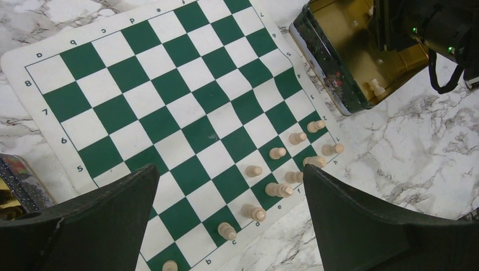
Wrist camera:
the board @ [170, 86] fingertip range - 20.1 centimetres
